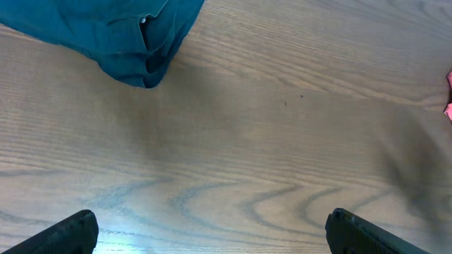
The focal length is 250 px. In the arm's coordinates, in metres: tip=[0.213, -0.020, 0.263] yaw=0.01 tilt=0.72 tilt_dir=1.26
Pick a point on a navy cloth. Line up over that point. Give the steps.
Navy cloth: pixel (126, 33)
Going straight down, the gripper lands at: (160, 198)
Gap right in the picture: about -0.059 m
Gap up in the picture: about 0.199 m
Picture right, in the arm's axes = (cos(yaw), sin(yaw)) = (cos(0.01), sin(0.01)) = (1.000, 0.010)
Picture up, in the arm's axes = (-sin(yaw), cos(yaw)) = (-0.010, 1.000)
Move = gap right * picture right + gap up * picture up = -0.059 * (1.000, 0.010) + 0.199 * (-0.010, 1.000) = (-0.061, 0.198) m
Goal = tip + move = (0.213, -0.020) + (-0.061, 0.198) = (0.152, 0.178) m
Distance to move = sqrt((-0.061)^2 + 0.198^2) = 0.207 m
Lined up before moving (within 0.02 m)? 0.207 >= 0.02, so no
